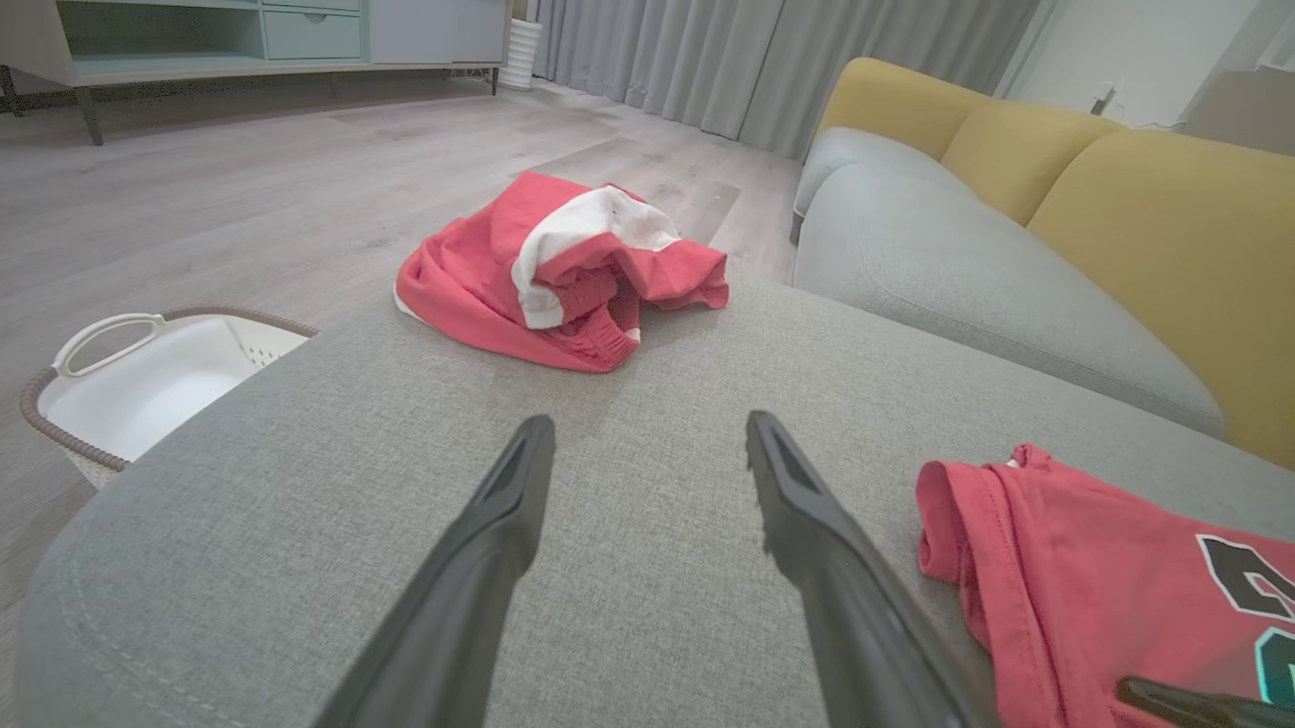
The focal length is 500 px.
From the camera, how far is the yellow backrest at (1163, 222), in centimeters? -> approx. 93.5 cm
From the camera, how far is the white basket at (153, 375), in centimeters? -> approx. 53.6 cm
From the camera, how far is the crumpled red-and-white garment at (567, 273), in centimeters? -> approx. 23.7 cm
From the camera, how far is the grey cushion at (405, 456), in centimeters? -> approx. 22.1 cm
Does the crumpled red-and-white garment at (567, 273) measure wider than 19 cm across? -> no
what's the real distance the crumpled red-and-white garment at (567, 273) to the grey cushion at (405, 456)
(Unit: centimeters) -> approx. 11.2 cm
